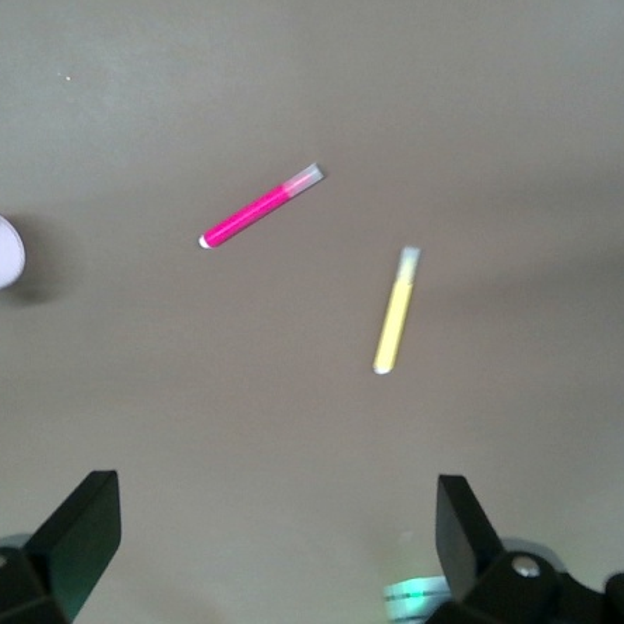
Tell me how to nudge the arm so it's aiming right at the magenta pen @ (252, 212). Use meters. Roughly is fine. Answer in a sentence. Move 0.05m left and 0.09m up.
In 3D, how far are the fingertips from the yellow pen @ (395, 314)? Use meters. Roughly is fine. Tell me briefly. 0.39m.
camera to the magenta pen @ (252, 212) distance pls
Use meters. Roughly is fine. Tell me briefly. Around 0.52m.
